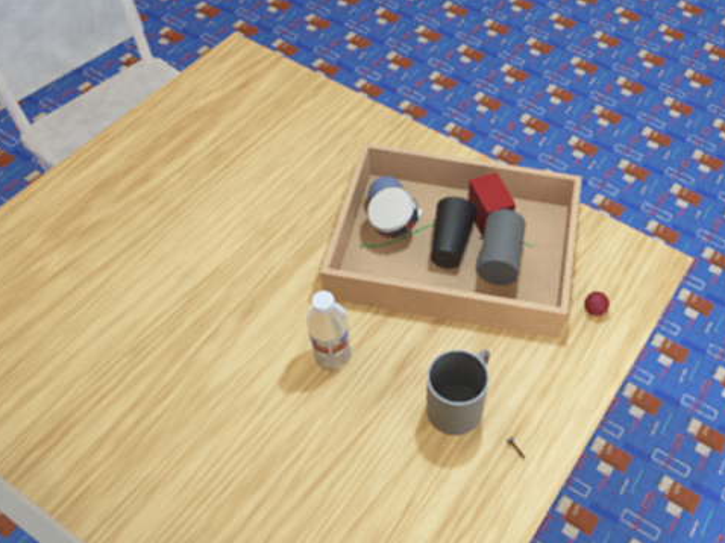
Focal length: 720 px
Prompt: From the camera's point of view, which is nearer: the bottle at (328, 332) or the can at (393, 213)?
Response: bottle

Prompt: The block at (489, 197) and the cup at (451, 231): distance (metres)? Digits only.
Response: 0.09

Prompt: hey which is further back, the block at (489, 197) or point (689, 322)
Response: point (689, 322)

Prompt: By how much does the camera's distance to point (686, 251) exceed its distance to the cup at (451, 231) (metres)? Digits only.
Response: 1.01

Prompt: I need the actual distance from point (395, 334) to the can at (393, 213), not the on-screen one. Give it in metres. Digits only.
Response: 0.21

